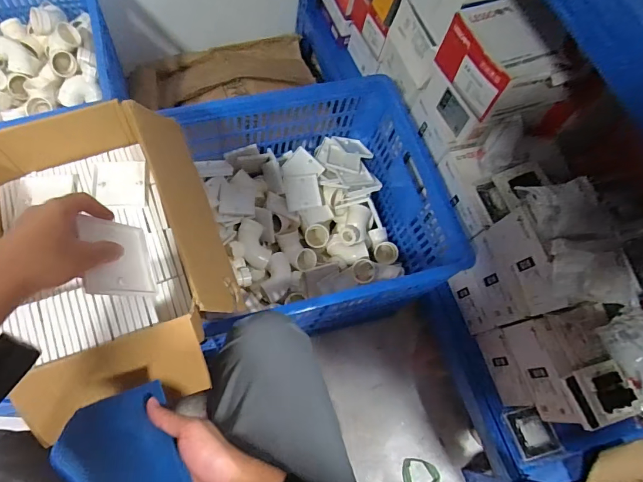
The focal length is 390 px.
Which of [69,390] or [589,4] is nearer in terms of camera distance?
[69,390]

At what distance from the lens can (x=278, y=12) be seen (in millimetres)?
1254

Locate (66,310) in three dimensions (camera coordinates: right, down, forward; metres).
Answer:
(-0.317, 0.085, 0.443)

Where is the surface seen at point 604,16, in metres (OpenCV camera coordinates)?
(0.305, -0.245, 0.507)

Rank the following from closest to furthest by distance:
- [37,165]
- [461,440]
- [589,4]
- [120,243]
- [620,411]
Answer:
1. [120,243]
2. [589,4]
3. [37,165]
4. [620,411]
5. [461,440]

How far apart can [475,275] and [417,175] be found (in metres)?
0.240

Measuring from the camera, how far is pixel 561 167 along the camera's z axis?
853 millimetres

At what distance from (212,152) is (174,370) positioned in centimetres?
58.7

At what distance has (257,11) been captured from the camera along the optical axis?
1255 mm

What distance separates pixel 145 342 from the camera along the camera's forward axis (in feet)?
1.489

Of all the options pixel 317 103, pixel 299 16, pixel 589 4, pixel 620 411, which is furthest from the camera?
pixel 299 16

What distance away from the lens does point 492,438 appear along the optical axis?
2.816ft

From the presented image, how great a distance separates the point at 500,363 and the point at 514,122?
1.523 ft

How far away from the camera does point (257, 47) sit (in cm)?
123.7

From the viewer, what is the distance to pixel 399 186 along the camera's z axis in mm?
952

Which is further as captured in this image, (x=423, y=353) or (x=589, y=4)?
(x=423, y=353)

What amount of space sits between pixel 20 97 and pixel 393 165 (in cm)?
86.6

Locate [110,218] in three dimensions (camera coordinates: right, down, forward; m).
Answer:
(-0.227, -0.025, 0.396)

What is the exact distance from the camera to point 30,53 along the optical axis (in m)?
0.870

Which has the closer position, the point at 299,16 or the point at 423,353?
the point at 423,353

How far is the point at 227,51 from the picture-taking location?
1.211m

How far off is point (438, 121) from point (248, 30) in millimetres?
752

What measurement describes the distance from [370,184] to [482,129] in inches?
10.25
